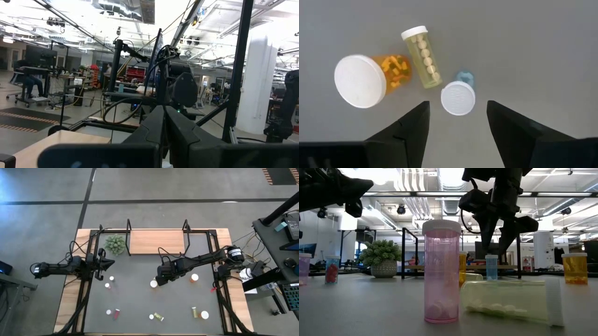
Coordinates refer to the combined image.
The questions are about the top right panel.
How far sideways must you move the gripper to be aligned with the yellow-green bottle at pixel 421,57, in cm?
Left: 3.8 centimetres.
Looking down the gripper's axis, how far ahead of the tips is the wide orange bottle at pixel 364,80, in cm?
1.7 centimetres.
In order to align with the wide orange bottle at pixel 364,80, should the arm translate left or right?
Left.
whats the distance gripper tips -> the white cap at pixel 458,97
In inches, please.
0.4 inches.
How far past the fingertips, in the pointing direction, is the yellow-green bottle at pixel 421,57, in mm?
66 millimetres.
